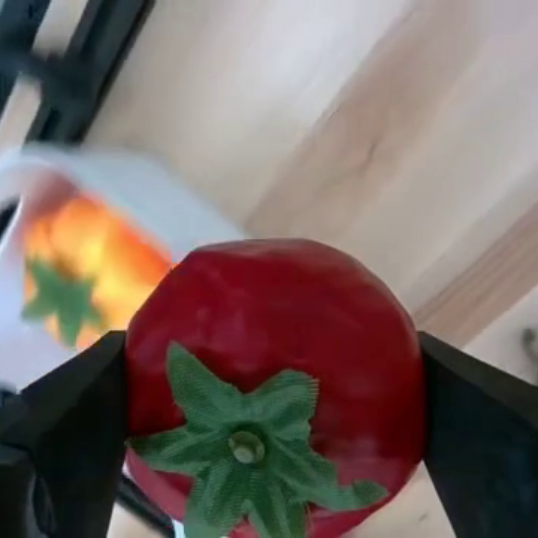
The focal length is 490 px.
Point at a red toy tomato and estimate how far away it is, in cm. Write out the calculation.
Location: (271, 308)
Edges: (129, 388), (422, 388)
Size in the image = 422 − 129 = 293 px
Real size ≈ 5.4 cm
Distance = focal length × real size ÷ size in the image = 490 × 5.4 ÷ 293 = 9.0 cm
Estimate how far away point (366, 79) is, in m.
0.217
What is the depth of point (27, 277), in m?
0.220
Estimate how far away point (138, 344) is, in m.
0.094
